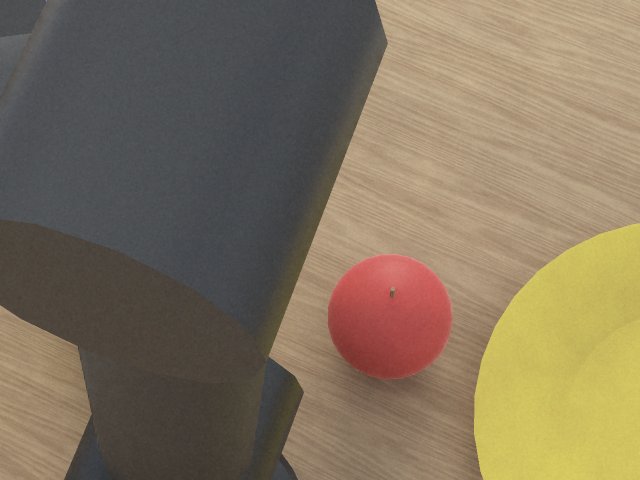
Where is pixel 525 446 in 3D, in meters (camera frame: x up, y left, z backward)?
(-0.119, -0.118, -0.917)

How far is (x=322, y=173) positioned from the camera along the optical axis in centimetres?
41.8

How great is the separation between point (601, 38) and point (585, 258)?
0.539ft

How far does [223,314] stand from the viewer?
387 mm

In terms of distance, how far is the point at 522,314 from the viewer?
945 mm

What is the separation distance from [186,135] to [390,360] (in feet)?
1.724

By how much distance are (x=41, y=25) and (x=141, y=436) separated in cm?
21.7

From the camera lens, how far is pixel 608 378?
0.941 metres

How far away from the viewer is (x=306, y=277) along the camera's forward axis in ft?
3.187

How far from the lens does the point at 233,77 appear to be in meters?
0.395

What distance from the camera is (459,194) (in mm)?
993

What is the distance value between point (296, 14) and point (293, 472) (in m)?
0.519

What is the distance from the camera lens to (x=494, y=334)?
0.938 meters

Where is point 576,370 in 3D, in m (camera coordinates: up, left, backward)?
(-0.077, -0.152, -0.943)

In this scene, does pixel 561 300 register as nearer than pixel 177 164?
No

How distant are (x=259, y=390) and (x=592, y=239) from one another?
40.5 cm

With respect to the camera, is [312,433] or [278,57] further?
[312,433]

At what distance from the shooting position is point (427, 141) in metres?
1.008

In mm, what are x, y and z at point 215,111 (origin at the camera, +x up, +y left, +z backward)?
(32, 26, -391)

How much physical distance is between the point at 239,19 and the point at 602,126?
64.4 cm
